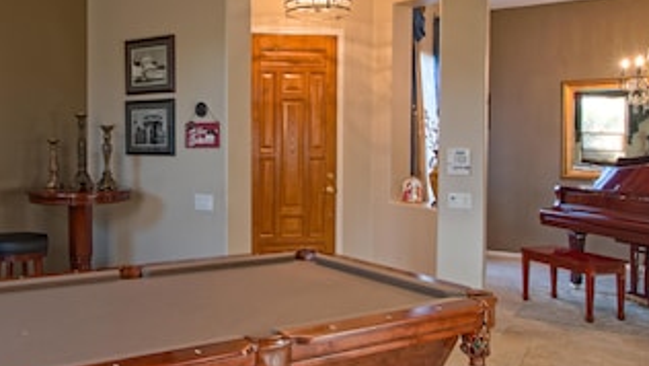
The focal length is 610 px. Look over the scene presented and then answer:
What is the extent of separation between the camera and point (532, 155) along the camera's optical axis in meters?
7.76

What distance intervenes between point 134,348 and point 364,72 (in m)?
4.88

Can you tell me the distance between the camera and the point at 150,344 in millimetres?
1717

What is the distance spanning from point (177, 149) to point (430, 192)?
105 inches

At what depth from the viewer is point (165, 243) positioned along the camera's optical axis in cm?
441

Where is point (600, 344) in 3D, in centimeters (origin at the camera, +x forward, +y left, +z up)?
(469, -181, -109)

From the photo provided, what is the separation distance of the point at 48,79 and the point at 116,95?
0.53m

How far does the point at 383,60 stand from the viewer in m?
6.17

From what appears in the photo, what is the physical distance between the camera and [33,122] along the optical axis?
419 cm

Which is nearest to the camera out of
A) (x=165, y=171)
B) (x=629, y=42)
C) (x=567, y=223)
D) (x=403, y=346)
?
(x=403, y=346)

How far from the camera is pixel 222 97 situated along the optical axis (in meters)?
4.09

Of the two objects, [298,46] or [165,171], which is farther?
[298,46]

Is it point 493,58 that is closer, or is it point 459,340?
point 459,340

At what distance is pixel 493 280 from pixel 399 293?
4.26 m

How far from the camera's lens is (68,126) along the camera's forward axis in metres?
4.47

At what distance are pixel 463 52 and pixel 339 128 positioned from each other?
1.68 m

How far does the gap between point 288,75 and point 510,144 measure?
125 inches

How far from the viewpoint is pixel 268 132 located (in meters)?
5.92

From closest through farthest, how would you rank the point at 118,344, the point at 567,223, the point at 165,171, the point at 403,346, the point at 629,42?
the point at 118,344 < the point at 403,346 < the point at 165,171 < the point at 567,223 < the point at 629,42

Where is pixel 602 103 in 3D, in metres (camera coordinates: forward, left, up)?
(7.47, -2.96, 0.89)

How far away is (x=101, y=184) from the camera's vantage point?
4189 mm

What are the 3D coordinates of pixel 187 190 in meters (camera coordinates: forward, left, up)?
(4.30, 1.00, -0.05)

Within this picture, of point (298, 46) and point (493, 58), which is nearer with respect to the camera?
point (298, 46)
